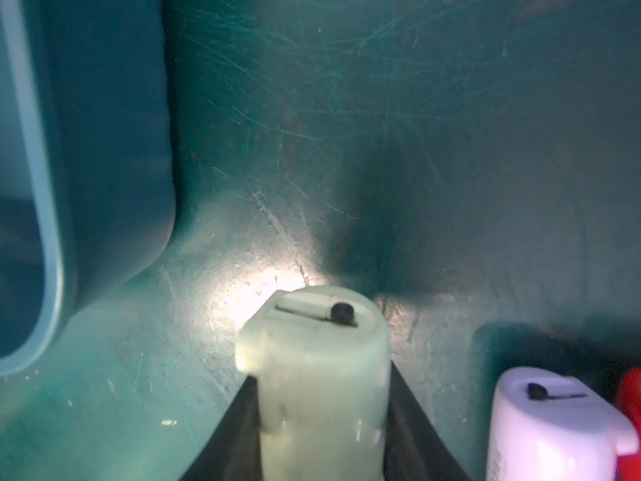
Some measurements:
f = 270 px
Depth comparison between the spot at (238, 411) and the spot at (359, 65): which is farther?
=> The spot at (359, 65).
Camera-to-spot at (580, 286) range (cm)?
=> 11.5 centimeters.
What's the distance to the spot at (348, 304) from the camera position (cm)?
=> 8.0 centimeters.
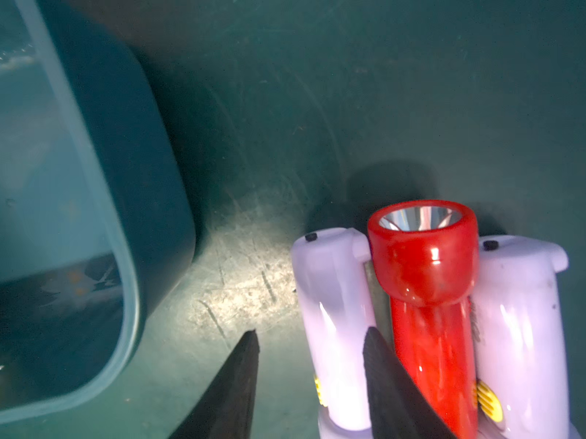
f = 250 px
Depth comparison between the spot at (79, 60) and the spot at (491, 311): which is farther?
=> The spot at (491, 311).
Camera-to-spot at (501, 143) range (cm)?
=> 12.7 centimeters.
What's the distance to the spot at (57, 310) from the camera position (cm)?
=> 16.5 centimeters.
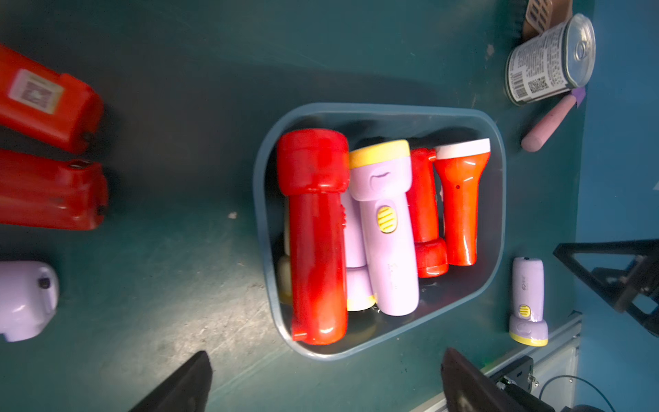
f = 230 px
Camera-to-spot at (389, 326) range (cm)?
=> 20.1 centimeters.
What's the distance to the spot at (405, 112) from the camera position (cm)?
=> 17.5 centimeters.
